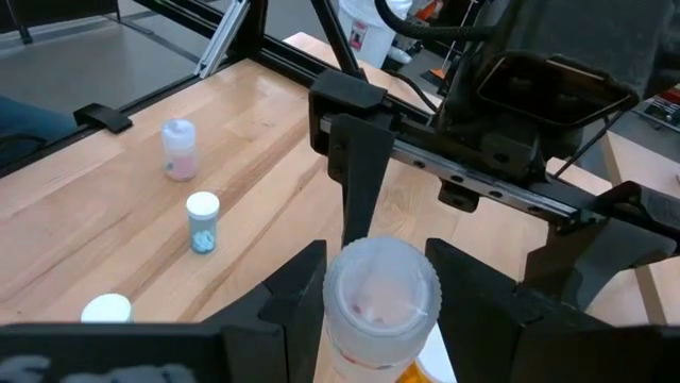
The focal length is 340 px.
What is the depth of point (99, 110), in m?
0.401
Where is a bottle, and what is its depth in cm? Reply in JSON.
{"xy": [177, 131], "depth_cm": 33.9}
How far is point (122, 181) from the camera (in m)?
0.353
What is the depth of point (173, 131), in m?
0.337
